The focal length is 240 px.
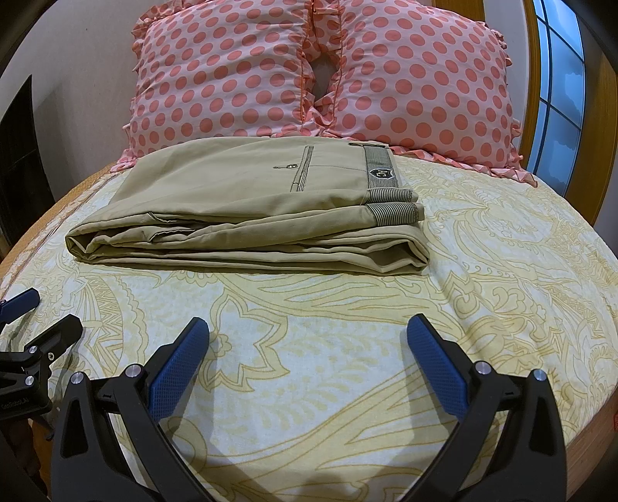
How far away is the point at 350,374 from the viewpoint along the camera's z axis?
10.2 centimetres

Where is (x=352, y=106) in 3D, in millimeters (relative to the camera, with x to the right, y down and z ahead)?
(80, -259, 362)

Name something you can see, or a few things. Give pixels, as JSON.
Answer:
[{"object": "wooden-framed window", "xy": [556, 96]}]

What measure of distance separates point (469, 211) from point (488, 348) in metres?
0.167

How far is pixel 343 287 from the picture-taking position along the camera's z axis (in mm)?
144

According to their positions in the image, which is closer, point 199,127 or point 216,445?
point 216,445

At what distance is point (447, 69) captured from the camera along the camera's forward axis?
27.1cm

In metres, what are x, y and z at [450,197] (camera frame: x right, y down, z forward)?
(0.163, -0.062, 0.233)

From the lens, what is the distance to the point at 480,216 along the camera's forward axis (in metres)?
0.203

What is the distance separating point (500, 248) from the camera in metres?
0.160

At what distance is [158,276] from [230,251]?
0.198ft

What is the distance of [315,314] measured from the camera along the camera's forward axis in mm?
129

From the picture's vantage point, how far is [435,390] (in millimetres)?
74

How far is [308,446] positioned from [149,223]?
0.173 meters

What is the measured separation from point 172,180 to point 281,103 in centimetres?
25.5

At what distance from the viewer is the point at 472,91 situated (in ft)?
0.908

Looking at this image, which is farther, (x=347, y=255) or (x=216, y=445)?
(x=347, y=255)

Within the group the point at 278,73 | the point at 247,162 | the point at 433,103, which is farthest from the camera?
the point at 278,73
